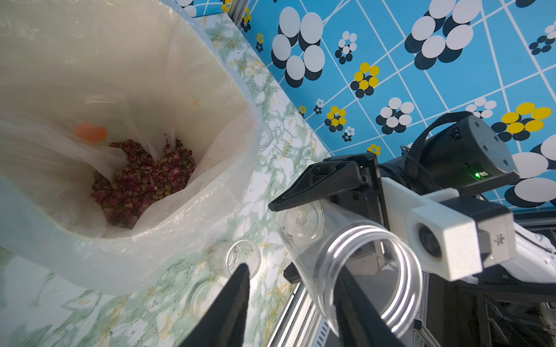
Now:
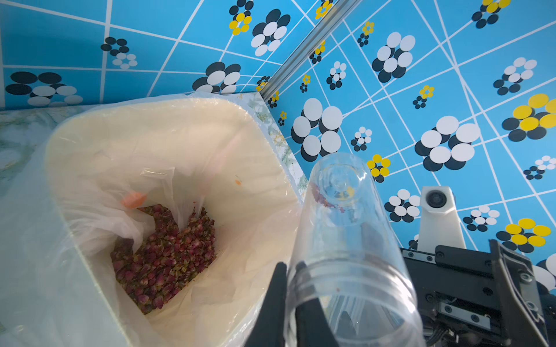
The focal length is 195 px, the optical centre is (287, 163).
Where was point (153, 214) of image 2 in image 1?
[124, 148]
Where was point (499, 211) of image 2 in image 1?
[496, 101]
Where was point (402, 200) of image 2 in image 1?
[394, 110]
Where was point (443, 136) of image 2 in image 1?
[437, 21]
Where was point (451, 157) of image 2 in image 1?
[446, 47]
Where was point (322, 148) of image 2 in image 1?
[307, 69]
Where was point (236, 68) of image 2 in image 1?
out of view
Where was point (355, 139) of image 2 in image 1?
[340, 49]
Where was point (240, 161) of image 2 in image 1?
[188, 77]
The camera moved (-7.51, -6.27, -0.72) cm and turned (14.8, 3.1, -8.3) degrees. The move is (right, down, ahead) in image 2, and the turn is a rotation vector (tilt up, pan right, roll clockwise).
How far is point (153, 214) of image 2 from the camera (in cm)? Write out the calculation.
Match in image 1: (124, 148)
Lens distortion: small
With the camera's turn undone = (124, 148) rotated by (-14.8, -3.1, 8.3) degrees = (106, 174)
Parallax in x = 106 − 153 = -47 px
Pixels from centre = 106 − 287 = -181 px
Depth = (focal length × move right − pixels from centre × move ahead) ÷ parallax = (195 × (-7.51) − (-181) × (-0.72)) ÷ (-47) = (-1464.45 − 130.32) ÷ (-47) = -1594.77 ÷ (-47) = 33.9 cm
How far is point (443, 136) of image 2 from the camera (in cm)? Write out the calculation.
Match in image 1: (437, 21)
Lens distortion: small, but non-square pixels can throw off triangulation
Estimated depth ≈ 54.0 cm
